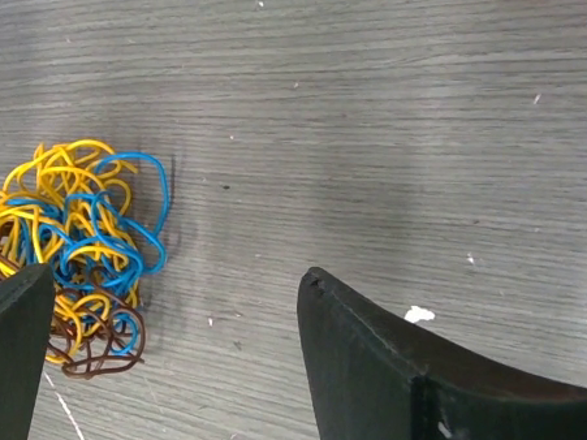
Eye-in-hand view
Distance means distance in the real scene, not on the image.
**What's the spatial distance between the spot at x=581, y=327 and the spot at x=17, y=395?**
approx 17.3 cm

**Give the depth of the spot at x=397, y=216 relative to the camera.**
21.3 cm, roughly.

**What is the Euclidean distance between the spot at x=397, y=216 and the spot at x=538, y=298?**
Roughly 5.1 cm in a straight line.

